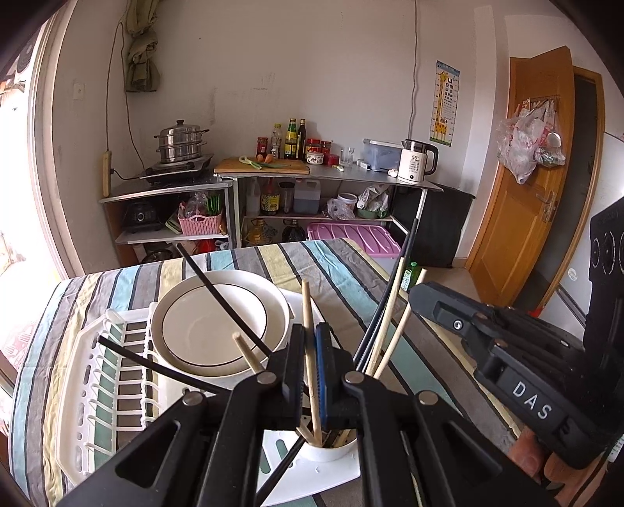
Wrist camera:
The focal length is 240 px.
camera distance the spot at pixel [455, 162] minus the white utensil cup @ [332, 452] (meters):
1.389
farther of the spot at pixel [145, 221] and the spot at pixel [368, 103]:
spot at pixel [368, 103]
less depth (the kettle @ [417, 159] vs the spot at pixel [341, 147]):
kettle @ [417, 159]
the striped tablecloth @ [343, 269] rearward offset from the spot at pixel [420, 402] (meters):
0.399
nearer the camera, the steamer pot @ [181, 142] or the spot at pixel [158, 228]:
steamer pot @ [181, 142]
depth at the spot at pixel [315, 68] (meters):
1.079
